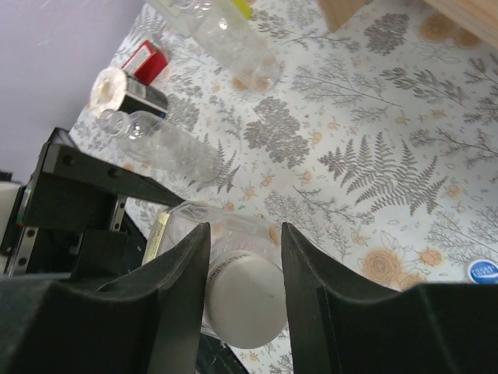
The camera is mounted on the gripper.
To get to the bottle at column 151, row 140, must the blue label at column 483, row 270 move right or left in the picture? left
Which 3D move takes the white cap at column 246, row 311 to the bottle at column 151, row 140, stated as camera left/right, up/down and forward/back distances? 12.1 centimeters left; 11.2 centimeters up; 25.2 centimeters forward
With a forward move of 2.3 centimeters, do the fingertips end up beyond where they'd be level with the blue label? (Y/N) N
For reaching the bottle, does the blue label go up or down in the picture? up
